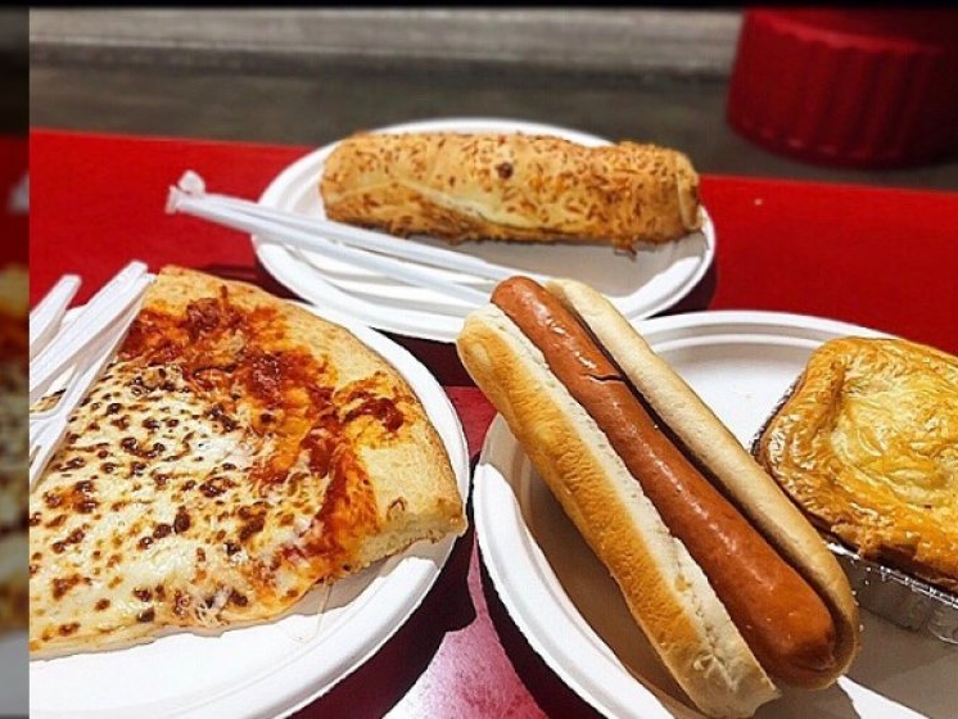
Question: Can you tell how far the white paper plate at (x=442, y=311) is from the camera? Use cm. Answer in JSON.
Answer: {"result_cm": 70.1}

Question: Can you tell how far the pizza slice at (x=225, y=471) is from the camera? Use cm. Answer in JSON.
Answer: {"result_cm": 59.3}

Question: Can you tell how far the browned pastry crust at (x=513, y=189) is from the camera? Use cm. Answer in JSON.
Answer: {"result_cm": 78.0}

